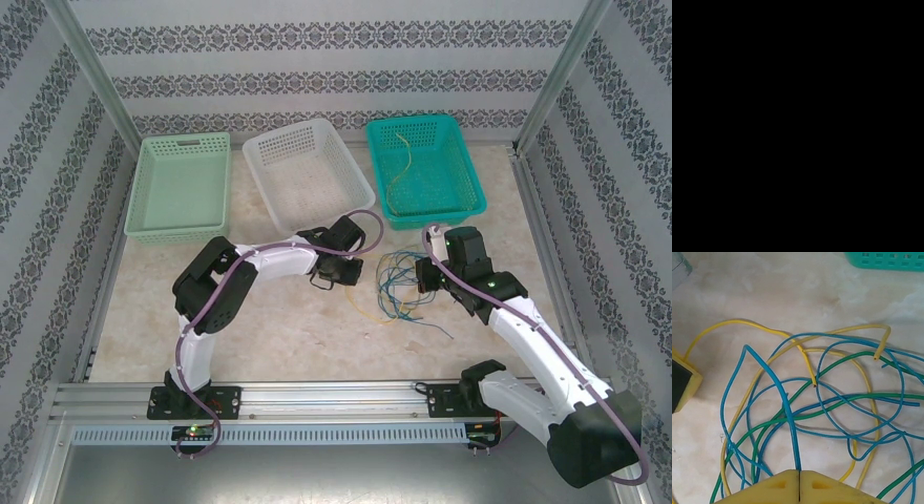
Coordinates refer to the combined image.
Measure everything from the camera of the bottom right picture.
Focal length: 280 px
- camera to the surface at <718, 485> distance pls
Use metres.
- 0.228 m, roughly.
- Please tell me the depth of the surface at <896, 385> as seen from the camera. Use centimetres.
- I'd say 22.5 cm.
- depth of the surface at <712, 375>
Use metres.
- 0.257 m from the camera.
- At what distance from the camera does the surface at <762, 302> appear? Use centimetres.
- It's roughly 26.8 cm from the lens.
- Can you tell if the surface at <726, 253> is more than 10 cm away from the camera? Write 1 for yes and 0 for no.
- 1
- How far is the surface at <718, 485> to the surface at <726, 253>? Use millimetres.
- About 224 mm.
